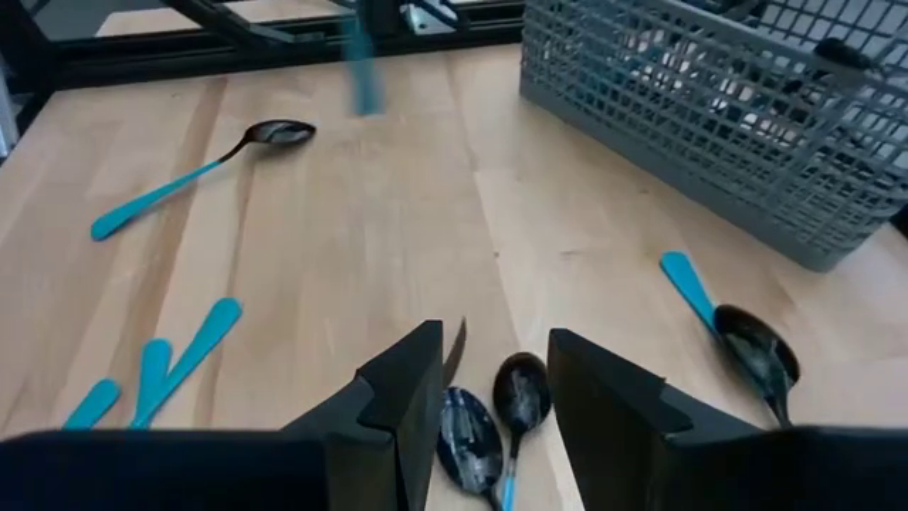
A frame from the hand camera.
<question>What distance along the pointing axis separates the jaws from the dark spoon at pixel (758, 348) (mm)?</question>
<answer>139 millimetres.</answer>
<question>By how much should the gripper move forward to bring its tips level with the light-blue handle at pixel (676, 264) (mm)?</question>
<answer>205 millimetres.</answer>
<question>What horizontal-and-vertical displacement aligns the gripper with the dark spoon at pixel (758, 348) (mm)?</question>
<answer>Right by 168 millimetres / down by 88 millimetres.</answer>
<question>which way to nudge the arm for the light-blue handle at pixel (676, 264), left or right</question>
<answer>Right.</answer>
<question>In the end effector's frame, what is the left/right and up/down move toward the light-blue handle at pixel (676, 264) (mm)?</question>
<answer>Right by 143 millimetres / down by 61 millimetres.</answer>
